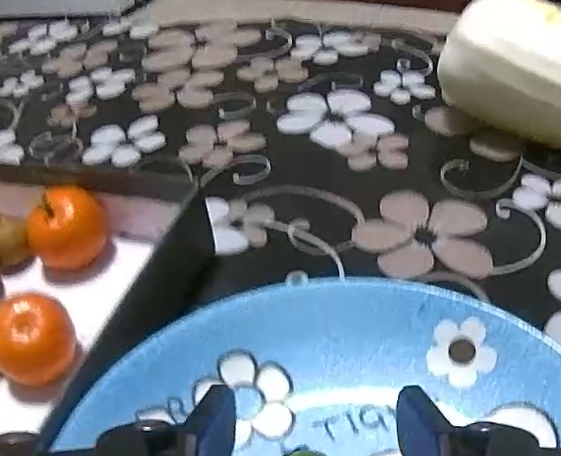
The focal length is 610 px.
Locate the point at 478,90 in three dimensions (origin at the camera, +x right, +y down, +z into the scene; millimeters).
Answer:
(120, -84, 355)

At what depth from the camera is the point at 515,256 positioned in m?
0.29

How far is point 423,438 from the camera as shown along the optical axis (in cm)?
10.6

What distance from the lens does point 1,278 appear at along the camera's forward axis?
314mm

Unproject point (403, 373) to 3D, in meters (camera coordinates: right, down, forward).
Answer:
(0.048, 0.057, 0.236)

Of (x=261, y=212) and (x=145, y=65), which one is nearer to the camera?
(x=261, y=212)

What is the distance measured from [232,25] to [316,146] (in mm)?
231

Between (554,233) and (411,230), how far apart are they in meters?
0.08

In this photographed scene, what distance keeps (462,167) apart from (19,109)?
0.35 meters

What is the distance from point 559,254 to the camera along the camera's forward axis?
29.3 centimetres

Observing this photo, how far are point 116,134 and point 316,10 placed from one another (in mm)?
1501

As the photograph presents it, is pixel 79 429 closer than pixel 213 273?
Yes

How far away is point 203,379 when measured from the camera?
23.6 centimetres

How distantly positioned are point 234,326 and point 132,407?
5.2 cm

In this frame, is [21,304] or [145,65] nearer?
[21,304]

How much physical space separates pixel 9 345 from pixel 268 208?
0.16m

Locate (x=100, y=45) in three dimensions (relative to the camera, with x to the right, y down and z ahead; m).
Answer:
(-0.174, -0.175, 0.558)

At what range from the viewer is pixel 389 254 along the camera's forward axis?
30.5 cm

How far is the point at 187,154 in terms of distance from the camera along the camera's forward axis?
39.4 centimetres

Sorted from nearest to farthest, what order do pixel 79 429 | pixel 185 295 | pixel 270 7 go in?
pixel 79 429 < pixel 185 295 < pixel 270 7

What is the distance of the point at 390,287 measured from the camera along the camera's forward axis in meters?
0.24

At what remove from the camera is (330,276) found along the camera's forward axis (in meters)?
0.30

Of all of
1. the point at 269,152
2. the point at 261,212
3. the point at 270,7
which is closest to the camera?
the point at 261,212
